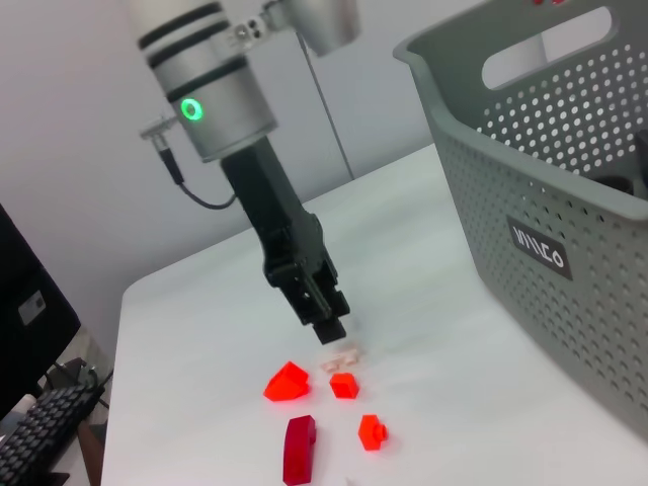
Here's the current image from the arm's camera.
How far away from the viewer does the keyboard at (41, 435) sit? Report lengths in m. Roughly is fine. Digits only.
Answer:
0.88
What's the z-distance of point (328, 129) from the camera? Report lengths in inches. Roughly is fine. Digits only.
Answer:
30
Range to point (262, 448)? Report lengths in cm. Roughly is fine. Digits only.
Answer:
42
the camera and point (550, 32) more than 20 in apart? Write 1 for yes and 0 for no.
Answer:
1
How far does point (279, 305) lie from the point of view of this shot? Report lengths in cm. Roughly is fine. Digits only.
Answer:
57
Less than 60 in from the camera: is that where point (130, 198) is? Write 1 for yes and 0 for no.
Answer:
1
